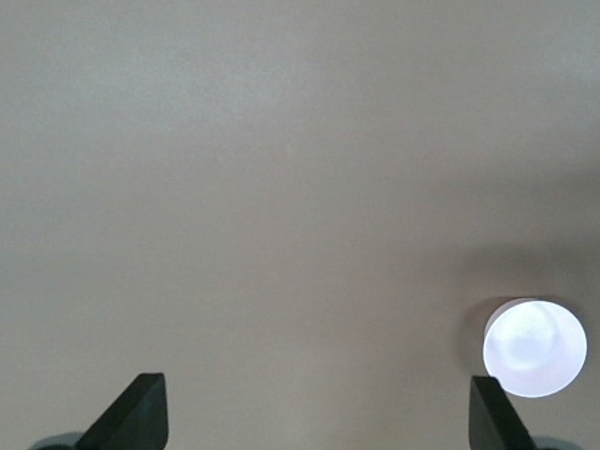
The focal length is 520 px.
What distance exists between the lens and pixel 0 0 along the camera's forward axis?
60.6 centimetres

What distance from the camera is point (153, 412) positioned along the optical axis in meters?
0.150

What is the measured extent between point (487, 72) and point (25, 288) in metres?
0.611

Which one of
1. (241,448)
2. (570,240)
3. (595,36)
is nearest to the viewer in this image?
(595,36)

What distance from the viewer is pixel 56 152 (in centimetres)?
63.3

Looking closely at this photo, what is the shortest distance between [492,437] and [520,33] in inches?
20.90

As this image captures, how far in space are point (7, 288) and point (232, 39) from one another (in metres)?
0.415

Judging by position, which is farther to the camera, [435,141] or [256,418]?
[256,418]

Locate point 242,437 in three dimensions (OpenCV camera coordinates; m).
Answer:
(-0.072, 0.272, 0.676)

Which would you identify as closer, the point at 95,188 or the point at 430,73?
the point at 430,73

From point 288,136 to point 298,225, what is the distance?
0.105 m

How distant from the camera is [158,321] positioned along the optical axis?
659 millimetres

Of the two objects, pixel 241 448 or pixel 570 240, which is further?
pixel 241 448

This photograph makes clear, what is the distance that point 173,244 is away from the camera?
0.637 metres

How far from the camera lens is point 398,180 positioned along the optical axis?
0.589m

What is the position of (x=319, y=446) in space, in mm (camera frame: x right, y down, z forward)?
(27, 284, 666)

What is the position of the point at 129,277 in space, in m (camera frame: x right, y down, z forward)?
(-0.206, 0.064, 0.652)

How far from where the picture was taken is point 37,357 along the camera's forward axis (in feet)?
2.258

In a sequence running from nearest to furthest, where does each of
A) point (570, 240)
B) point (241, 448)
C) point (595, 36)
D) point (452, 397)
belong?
1. point (595, 36)
2. point (570, 240)
3. point (452, 397)
4. point (241, 448)

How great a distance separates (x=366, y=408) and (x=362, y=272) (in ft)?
0.580

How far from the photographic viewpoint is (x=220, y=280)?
63.9cm

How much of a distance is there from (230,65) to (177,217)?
0.618 ft

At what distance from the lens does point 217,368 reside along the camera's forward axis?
26.06 inches
